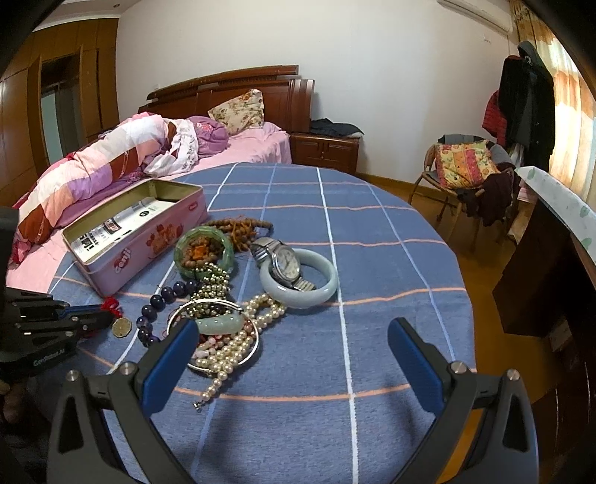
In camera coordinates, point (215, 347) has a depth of 0.16 m.
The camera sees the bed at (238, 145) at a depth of 1.33 m.
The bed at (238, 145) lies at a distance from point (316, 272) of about 1.36 m.
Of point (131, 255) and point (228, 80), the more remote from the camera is point (228, 80).
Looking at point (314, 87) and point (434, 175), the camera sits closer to point (434, 175).
